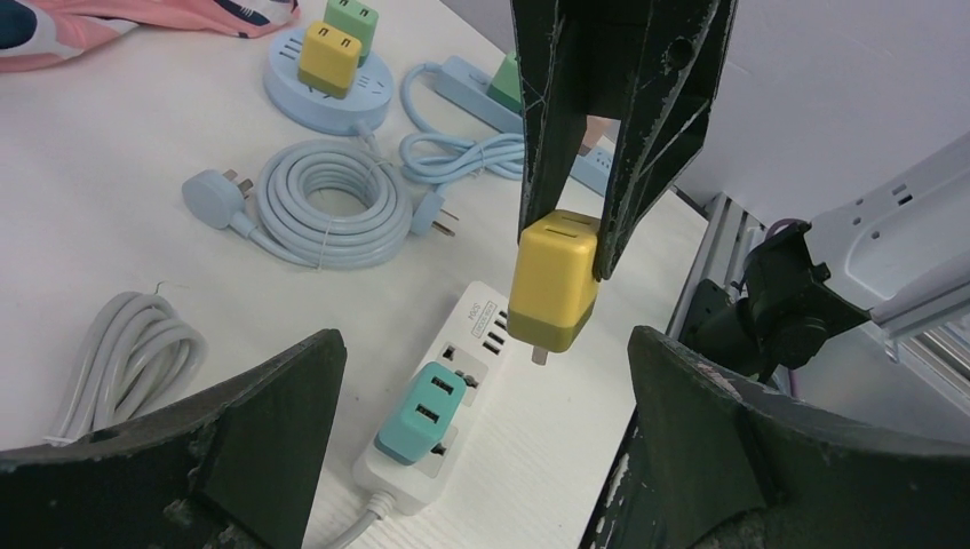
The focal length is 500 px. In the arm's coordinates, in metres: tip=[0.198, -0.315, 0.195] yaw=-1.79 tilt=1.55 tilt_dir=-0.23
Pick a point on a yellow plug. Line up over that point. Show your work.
Yellow plug: at (332, 48)
Going straight down, the gripper lands at: (364, 483)
Gap right in the image ≈ -0.083 m
Gap up in the image ≈ 0.296 m
Image right, in the arm's axes = (cos(yaw), sin(yaw)) = (cos(-1.79), sin(-1.79)) = (-0.217, -0.976)
Image up, in the arm's axes = (-sin(yaw), cos(yaw)) = (0.976, -0.217)
Move = gap right × image right + gap up × image up = -0.083 × (-0.217, -0.976) + 0.296 × (0.976, -0.217) = (0.307, 0.017) m
Target = tip + move = (0.198, -0.315) + (0.307, 0.017) = (0.505, -0.298) m
Length of the move = √(0.307² + 0.017²) = 0.307 m
Lined up already (within 0.02 m)? 0.307 ≥ 0.02, so no
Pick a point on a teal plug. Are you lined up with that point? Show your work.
Teal plug: at (412, 431)
Going straight down, the gripper lands at: (364, 483)
Gap right in the image ≈ 0.010 m
Gap up in the image ≈ 0.011 m
Image right, in the arm's axes = (cos(yaw), sin(yaw)) = (cos(-1.79), sin(-1.79)) = (-0.217, -0.976)
Image up, in the arm's axes = (-sin(yaw), cos(yaw)) = (0.976, -0.217)
Move = gap right × image right + gap up × image up = 0.010 × (-0.217, -0.976) + 0.011 × (0.976, -0.217) = (0.009, -0.012) m
Target = tip + move = (0.198, -0.315) + (0.009, -0.012) = (0.207, -0.327) m
Length of the move = √(0.009² + (-0.012)²) = 0.015 m
Lined up (within 0.02 m)? 0.015 < 0.02, so yes
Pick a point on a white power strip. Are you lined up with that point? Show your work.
White power strip: at (469, 348)
Going straight down, the gripper lands at: (364, 483)
Gap right in the image ≈ 0.056 m
Gap up in the image ≈ 0.090 m
Image right, in the arm's axes = (cos(yaw), sin(yaw)) = (cos(-1.79), sin(-1.79)) = (-0.217, -0.976)
Image up, in the arm's axes = (-sin(yaw), cos(yaw)) = (0.976, -0.217)
Move = gap right × image right + gap up × image up = 0.056 × (-0.217, -0.976) + 0.090 × (0.976, -0.217) = (0.076, -0.074) m
Target = tip + move = (0.198, -0.315) + (0.076, -0.074) = (0.274, -0.389) m
Length of the move = √(0.076² + (-0.074)²) = 0.106 m
Lined up (within 0.02 m)? 0.106 ≥ 0.02, so no
